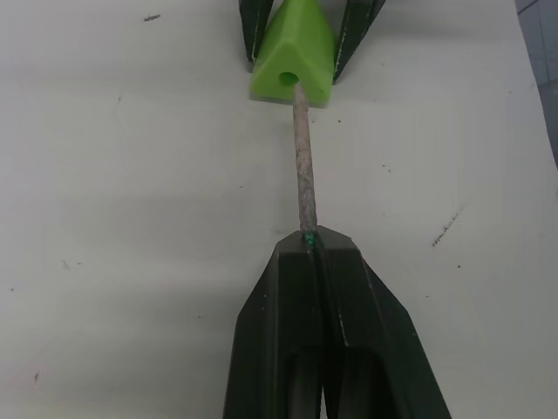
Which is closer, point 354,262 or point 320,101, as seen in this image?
point 354,262

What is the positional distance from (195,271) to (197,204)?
2.4 cm

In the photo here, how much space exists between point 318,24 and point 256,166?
63 mm

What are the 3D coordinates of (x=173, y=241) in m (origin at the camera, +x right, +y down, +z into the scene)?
(-0.037, 0.011, 0.119)

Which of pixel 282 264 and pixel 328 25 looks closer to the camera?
pixel 282 264

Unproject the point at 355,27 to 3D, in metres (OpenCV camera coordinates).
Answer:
(0.030, -0.072, 0.135)

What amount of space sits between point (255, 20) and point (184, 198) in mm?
76

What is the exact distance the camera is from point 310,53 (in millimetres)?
129

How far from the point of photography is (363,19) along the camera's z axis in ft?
0.435

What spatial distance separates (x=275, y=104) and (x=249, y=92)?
0.013 meters

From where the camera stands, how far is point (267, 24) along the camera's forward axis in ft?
0.495

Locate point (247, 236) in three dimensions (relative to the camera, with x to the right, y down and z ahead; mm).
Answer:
(-11, 9, 119)

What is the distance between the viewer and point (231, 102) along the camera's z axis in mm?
144

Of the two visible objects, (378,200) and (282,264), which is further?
(378,200)

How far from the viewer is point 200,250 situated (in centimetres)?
11.8

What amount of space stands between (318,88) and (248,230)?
6.3 cm

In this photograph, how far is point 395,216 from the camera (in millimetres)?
121

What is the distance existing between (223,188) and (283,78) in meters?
0.050

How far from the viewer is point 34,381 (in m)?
0.105

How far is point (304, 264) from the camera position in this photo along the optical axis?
70 mm

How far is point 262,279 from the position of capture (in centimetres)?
7.6
